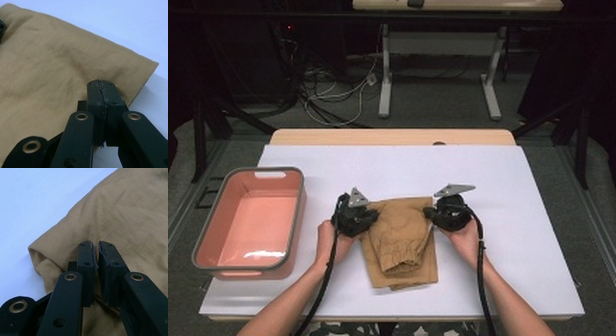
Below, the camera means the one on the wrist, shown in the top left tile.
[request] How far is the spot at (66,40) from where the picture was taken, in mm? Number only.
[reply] 125
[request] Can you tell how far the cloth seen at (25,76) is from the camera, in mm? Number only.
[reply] 124
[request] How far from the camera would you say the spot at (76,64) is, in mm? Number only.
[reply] 117
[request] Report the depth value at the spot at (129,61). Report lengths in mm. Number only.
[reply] 102
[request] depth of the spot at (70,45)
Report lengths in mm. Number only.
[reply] 121
